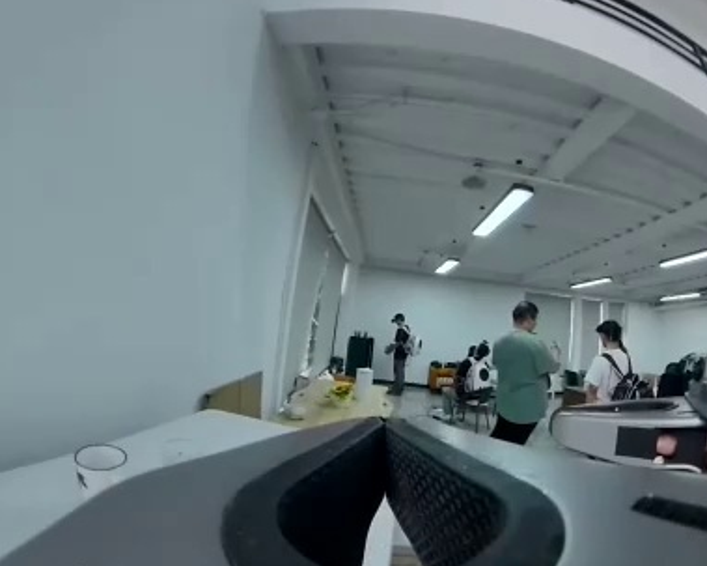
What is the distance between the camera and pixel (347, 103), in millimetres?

1840 millimetres

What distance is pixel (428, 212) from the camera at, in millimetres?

3303 millimetres

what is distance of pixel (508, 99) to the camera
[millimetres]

1491 millimetres

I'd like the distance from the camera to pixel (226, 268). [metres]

1.173 metres

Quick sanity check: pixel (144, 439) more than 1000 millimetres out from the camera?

no

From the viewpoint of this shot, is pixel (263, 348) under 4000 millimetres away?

yes

